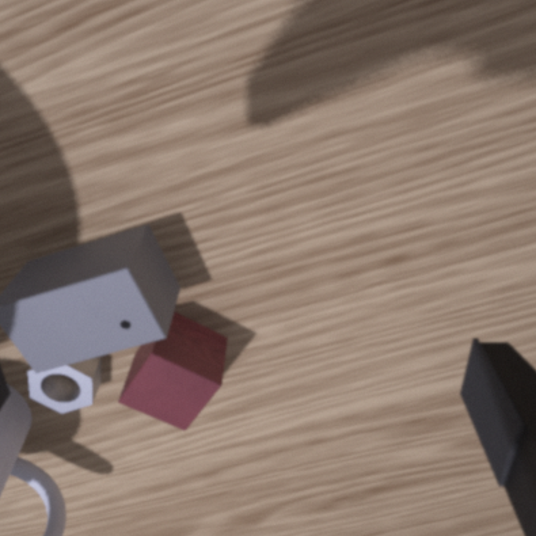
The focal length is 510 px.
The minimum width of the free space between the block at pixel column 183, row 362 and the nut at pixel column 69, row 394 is 1.9 cm.
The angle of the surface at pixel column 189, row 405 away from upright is 90°.
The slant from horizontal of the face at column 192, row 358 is 90°.
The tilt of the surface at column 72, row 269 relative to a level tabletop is 90°.
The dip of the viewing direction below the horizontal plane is 59°.
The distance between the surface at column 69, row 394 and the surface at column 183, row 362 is 8.3 cm.
